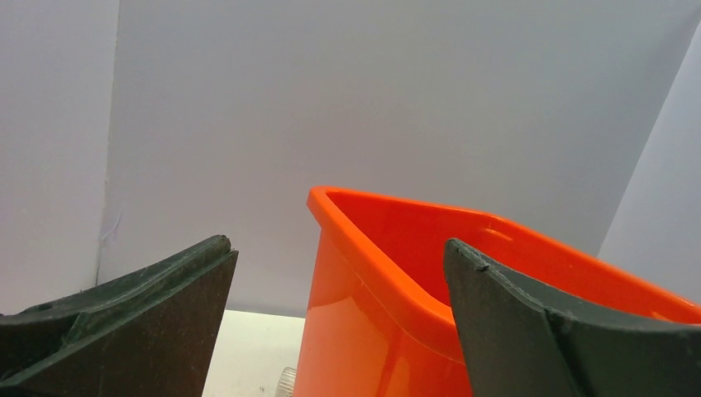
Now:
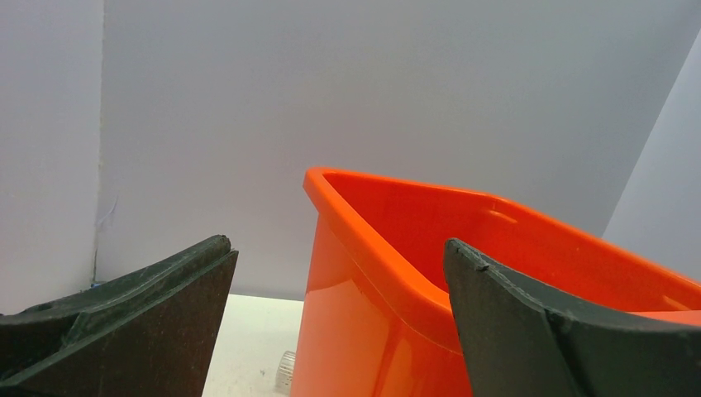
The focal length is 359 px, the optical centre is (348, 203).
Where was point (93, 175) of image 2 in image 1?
[100, 192]
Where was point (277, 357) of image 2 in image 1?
[276, 374]
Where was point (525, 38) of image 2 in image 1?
[519, 63]
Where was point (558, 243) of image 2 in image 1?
[552, 261]
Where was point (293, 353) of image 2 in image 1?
[293, 369]
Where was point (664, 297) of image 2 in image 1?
[653, 313]
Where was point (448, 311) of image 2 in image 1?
[447, 320]
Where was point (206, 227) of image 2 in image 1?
hidden
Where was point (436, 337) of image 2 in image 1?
[436, 345]
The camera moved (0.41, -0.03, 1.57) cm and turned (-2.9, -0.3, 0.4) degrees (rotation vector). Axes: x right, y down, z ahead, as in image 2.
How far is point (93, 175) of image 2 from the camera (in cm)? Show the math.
In image 1: (100, 192)
Lens distortion: small
Corrected for the turn = (100, 192) rotated by (2.9, 0.3, -0.4) degrees = (102, 176)
Disparity in x = 102 − 93 = 9 px, too small to triangulate
Depth by eye ≈ 65.0 cm
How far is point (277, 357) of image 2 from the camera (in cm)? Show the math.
In image 1: (276, 374)
Lens distortion: small
Corrected for the turn = (276, 374) rotated by (2.9, 0.3, -0.4) degrees = (281, 353)
Disparity in x = 281 − 277 = 4 px, too small to triangulate
Depth by eye ≈ 63.0 cm
